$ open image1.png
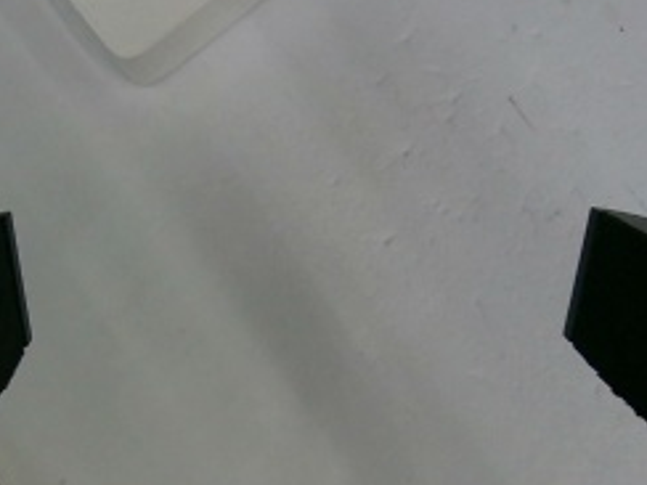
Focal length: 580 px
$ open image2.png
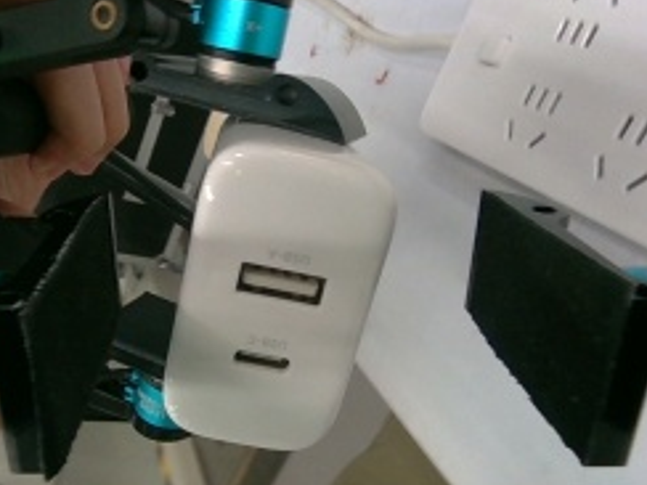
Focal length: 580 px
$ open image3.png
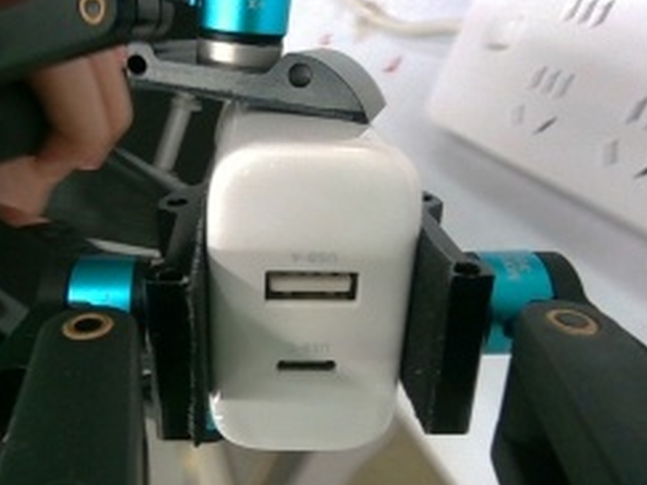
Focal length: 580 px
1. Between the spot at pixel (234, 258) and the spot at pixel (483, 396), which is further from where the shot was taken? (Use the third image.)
the spot at pixel (483, 396)
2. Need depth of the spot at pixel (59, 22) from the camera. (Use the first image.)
approximately 205 millimeters
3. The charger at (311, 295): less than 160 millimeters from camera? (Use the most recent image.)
yes
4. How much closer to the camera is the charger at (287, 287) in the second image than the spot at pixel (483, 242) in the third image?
154 millimeters
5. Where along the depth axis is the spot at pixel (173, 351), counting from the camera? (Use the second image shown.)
approximately 114 millimeters
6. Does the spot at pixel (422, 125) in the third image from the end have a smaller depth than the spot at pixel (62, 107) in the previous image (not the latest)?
no
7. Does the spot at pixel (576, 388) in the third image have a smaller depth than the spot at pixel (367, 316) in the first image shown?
yes
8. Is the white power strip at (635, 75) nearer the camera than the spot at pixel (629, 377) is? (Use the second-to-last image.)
no
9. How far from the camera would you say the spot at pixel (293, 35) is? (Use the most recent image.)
approximately 475 millimeters
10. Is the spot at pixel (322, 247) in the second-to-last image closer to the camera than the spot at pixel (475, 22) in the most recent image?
yes
